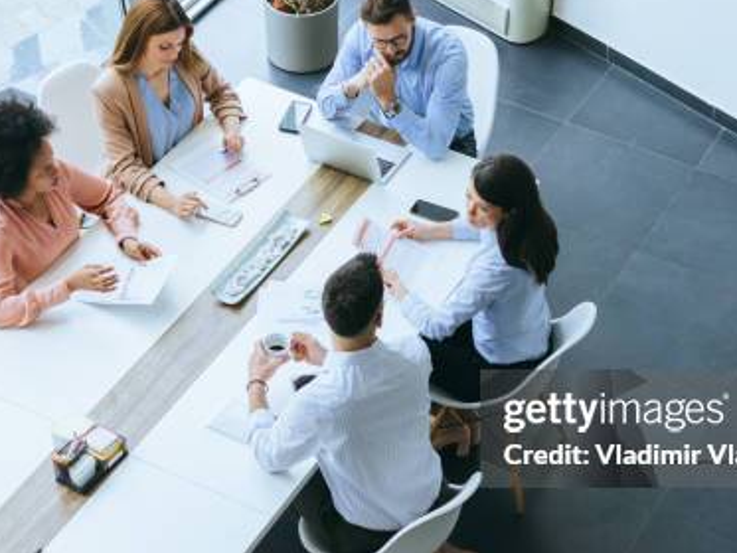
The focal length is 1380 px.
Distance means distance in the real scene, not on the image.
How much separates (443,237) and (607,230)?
58.3 inches

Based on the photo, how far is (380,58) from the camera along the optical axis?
15.6 ft

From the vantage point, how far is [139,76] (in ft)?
15.2

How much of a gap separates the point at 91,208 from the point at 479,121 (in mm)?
1434

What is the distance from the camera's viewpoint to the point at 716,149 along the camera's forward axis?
607 cm

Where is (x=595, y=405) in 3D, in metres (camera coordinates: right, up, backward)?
(0.83, -0.47, -5.00)

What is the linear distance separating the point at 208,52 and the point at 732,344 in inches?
113

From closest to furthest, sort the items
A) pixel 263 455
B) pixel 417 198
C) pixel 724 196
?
pixel 263 455 → pixel 417 198 → pixel 724 196

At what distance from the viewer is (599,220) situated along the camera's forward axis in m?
5.70

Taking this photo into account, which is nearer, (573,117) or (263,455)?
(263,455)

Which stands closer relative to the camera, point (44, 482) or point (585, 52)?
point (44, 482)

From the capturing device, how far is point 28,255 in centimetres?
420

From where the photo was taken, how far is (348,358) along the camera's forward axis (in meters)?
3.46

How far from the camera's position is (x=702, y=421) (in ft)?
16.4

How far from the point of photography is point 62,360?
3.97 metres

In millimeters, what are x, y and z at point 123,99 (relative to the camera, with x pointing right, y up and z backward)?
(-812, 586, -4580)

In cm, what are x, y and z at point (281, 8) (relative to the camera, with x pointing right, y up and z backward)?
(-40, 122, -632)

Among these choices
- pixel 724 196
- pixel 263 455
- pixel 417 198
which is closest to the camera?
pixel 263 455

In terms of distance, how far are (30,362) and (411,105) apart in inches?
67.3

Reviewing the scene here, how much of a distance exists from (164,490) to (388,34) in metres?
1.83

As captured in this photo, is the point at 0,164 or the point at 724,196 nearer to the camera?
the point at 0,164

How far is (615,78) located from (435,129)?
2.11 metres

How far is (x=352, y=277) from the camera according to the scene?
11.3 ft
